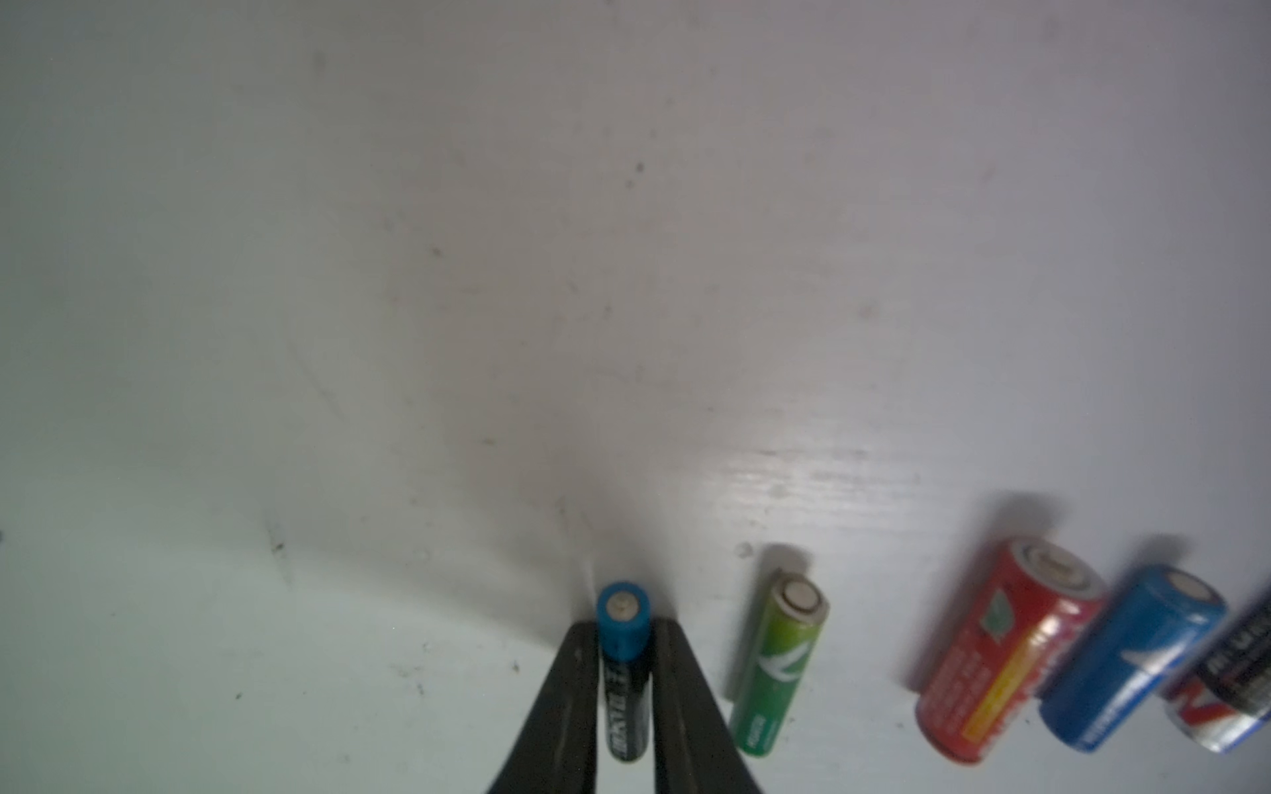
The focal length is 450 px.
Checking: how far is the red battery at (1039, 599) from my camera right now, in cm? 7.4 cm.
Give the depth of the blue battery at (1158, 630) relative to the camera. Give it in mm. 82 mm.
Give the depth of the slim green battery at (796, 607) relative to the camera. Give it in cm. 8.0 cm.
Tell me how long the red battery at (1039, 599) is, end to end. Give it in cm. 4.7 cm.
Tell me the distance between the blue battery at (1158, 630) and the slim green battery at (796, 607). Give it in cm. 6.8 cm.
